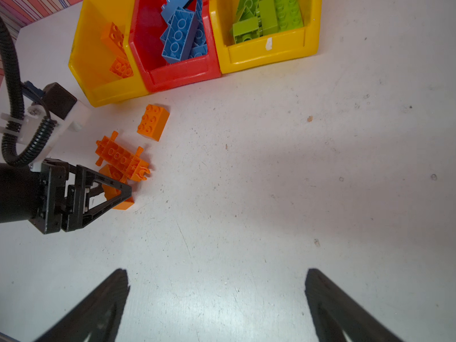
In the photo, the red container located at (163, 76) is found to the left of the gripper.
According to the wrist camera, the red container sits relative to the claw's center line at 7.7 centimeters up.
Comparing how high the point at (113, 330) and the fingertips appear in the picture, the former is lower.
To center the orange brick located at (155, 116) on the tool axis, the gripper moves 8.7 centimeters to the left and 2.3 centimeters up.
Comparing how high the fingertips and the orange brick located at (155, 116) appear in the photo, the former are lower.
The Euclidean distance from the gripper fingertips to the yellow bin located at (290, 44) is 25.2 centimeters.
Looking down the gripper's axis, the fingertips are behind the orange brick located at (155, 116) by 24.1 centimeters.
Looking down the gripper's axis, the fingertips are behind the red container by 25.2 centimeters.
